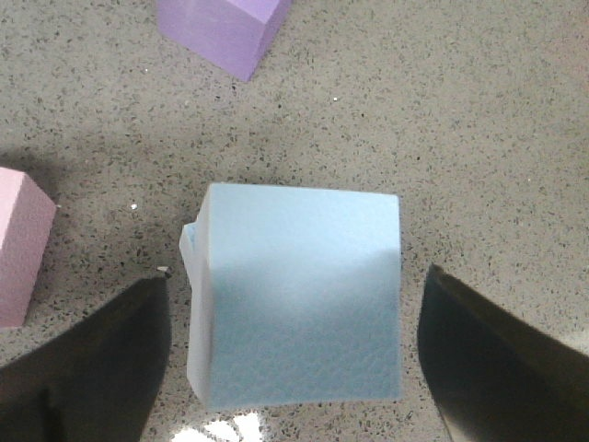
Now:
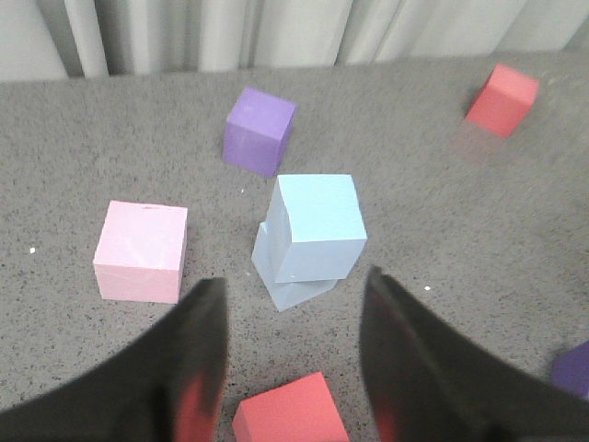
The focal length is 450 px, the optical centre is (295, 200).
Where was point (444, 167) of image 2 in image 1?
[547, 99]
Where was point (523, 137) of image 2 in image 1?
out of view
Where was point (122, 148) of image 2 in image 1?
out of view
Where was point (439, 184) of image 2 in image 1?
[530, 131]
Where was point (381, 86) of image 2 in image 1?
out of view
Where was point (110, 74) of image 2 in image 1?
out of view
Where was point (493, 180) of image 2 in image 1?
out of view
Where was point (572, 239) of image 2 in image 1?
out of view
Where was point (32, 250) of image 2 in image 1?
out of view
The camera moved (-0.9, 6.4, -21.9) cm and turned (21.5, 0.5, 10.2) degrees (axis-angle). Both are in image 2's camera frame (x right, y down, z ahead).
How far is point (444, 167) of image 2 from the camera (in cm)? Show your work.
Same point in image 1: (547, 99)
Lens distortion: small
Corrected for the turn = (547, 99) rotated by (-21.5, -0.5, -10.2) degrees = (528, 228)
Shift in x = 528 - 444 = 84 px
Pixels from centre = 528 - 295 = 233 px
Depth = (focal length * move right - pixels from centre * move ahead) / shift = (450 * (-0.9) - 233 * (-21.9)) / 84 = (-405 - (-5102.7)) / 84 = 4697.7 / 84 = 55.9 cm
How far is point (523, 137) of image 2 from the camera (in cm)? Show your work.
Same point in image 1: out of view, so can't triangulate
Depth: about 63.8 cm
